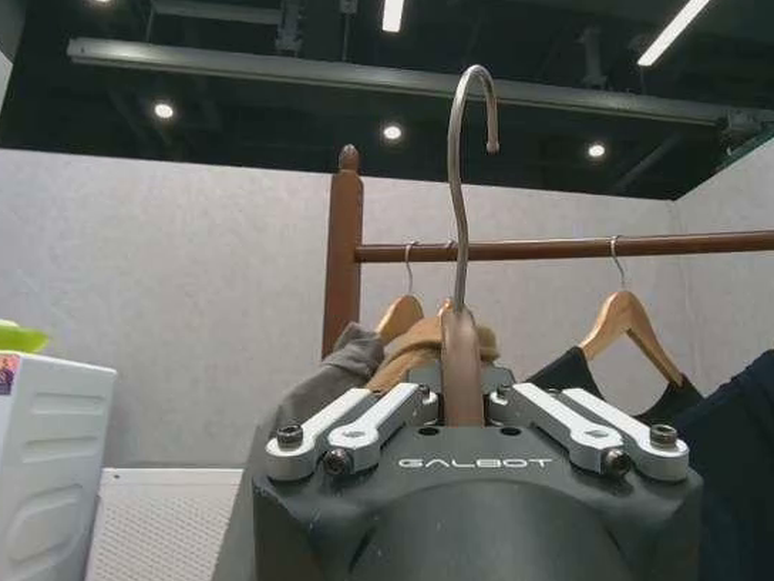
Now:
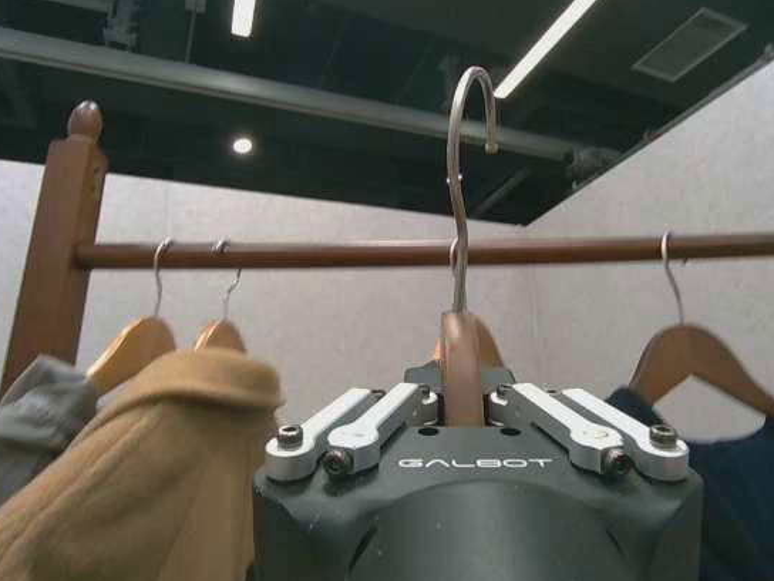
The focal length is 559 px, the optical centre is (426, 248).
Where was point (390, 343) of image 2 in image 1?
[542, 316]
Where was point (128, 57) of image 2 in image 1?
[298, 63]
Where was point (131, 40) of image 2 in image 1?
[298, 46]
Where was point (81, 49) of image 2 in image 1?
[260, 60]
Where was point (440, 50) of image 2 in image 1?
[580, 23]
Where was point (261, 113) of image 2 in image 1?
[410, 101]
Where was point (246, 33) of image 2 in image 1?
[396, 29]
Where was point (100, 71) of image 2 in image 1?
[275, 79]
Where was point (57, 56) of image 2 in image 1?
[242, 69]
